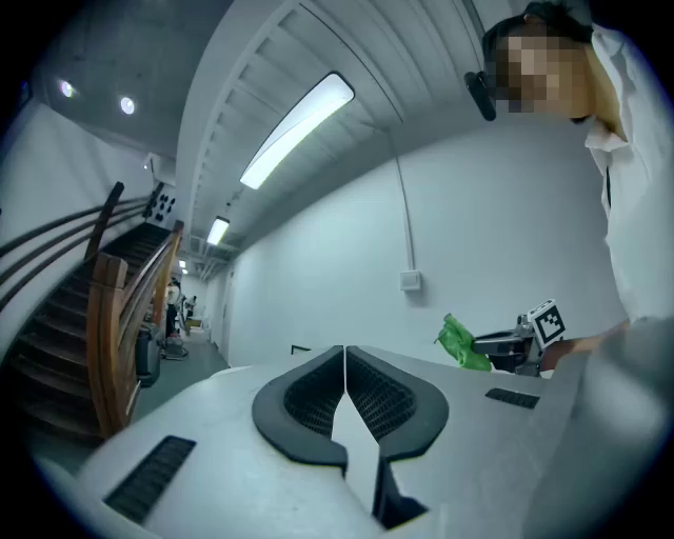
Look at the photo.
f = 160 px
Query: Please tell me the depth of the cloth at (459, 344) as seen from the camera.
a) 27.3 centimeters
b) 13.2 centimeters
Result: a
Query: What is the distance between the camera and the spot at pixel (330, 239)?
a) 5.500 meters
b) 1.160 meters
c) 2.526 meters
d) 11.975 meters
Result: b
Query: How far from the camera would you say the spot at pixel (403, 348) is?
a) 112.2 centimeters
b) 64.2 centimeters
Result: b
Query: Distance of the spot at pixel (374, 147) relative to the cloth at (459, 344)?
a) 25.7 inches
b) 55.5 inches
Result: b
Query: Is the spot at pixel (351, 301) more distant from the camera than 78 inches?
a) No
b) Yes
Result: a
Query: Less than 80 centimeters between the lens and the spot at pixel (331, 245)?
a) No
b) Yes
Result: a
